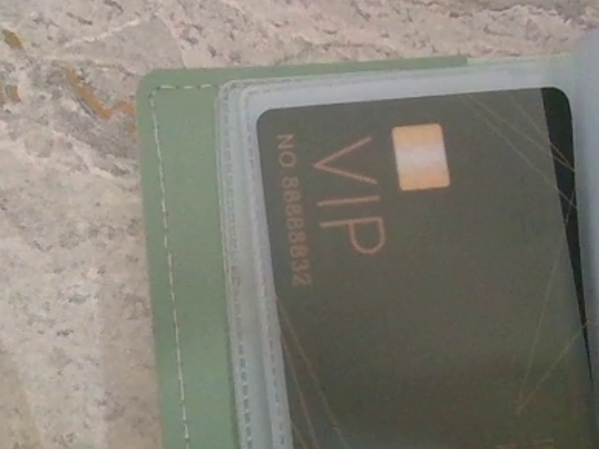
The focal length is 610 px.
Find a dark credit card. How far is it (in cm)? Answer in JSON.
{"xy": [423, 213], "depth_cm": 9.9}
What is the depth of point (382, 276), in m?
0.097
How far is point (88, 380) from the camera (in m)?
0.101
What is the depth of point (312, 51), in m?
0.114
